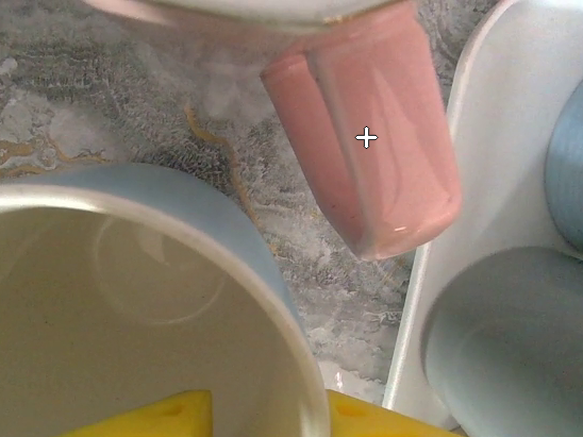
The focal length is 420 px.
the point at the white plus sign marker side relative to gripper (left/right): right
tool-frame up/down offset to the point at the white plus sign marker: up by 6 cm
